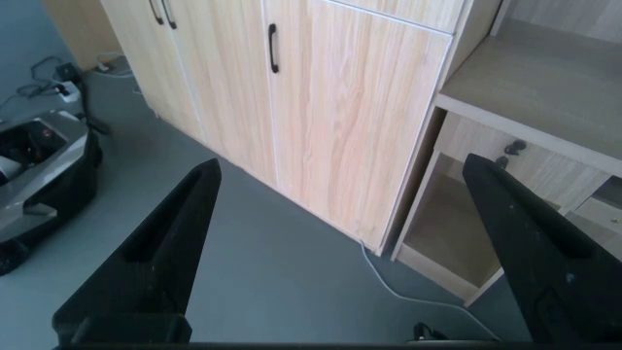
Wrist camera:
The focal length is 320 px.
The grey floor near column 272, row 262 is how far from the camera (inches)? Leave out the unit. 39.5
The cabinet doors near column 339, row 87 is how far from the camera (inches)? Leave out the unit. 27.0
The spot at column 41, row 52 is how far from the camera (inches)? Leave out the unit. 62.3
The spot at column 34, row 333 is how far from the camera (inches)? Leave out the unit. 33.3
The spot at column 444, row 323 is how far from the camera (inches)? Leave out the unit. 36.0
